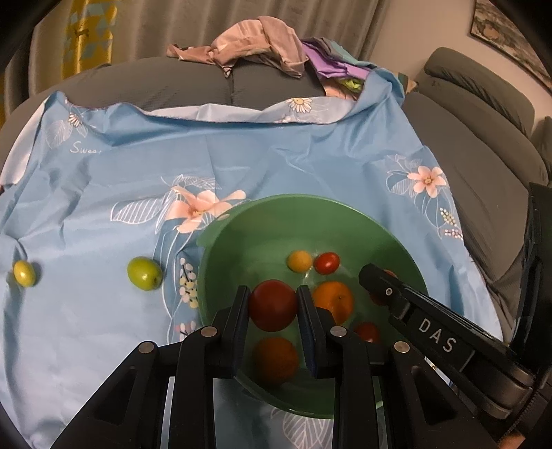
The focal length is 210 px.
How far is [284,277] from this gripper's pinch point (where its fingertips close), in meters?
0.11

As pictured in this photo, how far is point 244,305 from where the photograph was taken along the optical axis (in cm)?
10.3

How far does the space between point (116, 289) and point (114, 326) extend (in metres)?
0.04

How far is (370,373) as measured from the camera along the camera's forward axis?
0.05 metres

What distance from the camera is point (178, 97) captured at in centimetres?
38.6

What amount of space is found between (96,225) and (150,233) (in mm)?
80

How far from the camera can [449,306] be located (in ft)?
0.89

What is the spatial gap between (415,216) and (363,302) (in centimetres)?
32.6

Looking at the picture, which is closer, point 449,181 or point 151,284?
point 151,284

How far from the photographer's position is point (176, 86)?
37.3 cm

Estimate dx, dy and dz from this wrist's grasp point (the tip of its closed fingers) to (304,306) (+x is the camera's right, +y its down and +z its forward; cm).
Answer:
(1.5, -0.1, -2.9)

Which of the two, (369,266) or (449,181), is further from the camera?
(449,181)

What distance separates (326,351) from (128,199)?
0.32 meters

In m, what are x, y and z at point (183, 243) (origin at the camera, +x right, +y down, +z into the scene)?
(-0.092, 0.007, 0.199)

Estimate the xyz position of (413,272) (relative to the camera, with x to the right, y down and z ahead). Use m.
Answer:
(0.143, 0.037, 0.185)

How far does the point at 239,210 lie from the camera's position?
0.18 m

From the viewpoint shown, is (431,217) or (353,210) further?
(431,217)

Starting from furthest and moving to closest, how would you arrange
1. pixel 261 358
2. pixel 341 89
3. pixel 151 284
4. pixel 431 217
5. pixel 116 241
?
pixel 341 89, pixel 431 217, pixel 116 241, pixel 151 284, pixel 261 358

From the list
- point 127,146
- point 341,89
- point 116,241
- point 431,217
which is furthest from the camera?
point 341,89

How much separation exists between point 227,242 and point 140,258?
0.321 ft

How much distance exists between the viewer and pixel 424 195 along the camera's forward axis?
0.45 meters

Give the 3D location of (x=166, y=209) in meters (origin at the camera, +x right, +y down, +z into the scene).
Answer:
(-0.132, -0.034, 0.235)

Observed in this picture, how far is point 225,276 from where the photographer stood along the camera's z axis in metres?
0.19

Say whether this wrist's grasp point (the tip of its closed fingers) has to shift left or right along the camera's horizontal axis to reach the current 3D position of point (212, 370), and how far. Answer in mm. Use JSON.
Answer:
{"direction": "left", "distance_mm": 22}

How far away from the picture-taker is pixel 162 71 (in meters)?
0.34

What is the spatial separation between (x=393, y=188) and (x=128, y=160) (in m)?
0.61

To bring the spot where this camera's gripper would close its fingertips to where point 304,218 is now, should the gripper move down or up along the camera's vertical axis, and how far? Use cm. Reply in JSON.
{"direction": "up", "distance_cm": 5.6}
